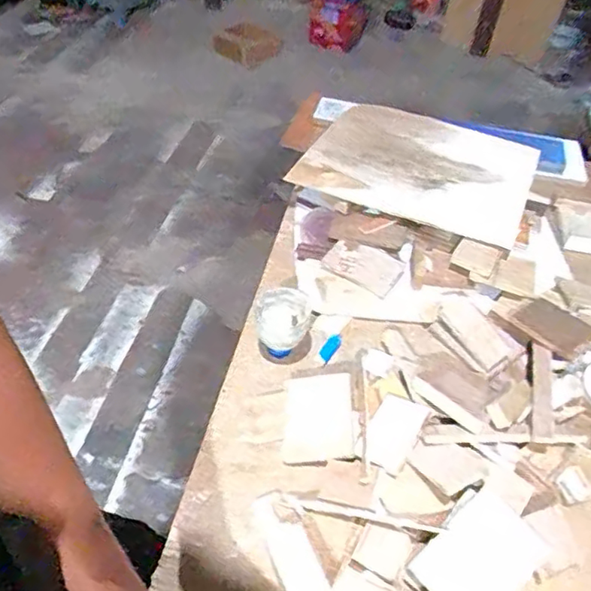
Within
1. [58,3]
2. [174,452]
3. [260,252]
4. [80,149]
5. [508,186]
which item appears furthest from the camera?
[58,3]

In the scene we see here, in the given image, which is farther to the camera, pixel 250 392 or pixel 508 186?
pixel 508 186

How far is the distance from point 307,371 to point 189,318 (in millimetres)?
1093

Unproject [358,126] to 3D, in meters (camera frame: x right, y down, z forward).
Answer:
(0.107, -0.288, 0.976)

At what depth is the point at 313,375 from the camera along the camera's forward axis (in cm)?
68.6

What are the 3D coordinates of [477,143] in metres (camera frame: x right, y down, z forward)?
(0.304, -0.254, 0.959)

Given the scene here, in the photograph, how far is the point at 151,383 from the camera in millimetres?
1563

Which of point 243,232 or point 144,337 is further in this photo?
point 243,232

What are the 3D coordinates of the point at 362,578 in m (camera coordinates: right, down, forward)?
(0.063, 0.265, 0.536)

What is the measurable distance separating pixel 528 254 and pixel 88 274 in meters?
1.429

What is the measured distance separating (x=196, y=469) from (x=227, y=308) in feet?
3.770

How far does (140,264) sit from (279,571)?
146.2cm

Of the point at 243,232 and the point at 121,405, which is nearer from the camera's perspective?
the point at 121,405

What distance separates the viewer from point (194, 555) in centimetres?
56.6

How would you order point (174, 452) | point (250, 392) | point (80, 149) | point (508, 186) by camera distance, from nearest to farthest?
point (250, 392) → point (508, 186) → point (174, 452) → point (80, 149)

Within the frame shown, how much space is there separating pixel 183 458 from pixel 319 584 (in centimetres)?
94.3

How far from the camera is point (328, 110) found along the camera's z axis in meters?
1.018

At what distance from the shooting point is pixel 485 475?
0.585 m

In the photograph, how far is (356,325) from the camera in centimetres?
75.9

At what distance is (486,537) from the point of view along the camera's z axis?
554 millimetres

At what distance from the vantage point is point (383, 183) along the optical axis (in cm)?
85.0

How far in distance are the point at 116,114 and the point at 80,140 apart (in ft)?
0.562

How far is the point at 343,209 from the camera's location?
0.850 meters
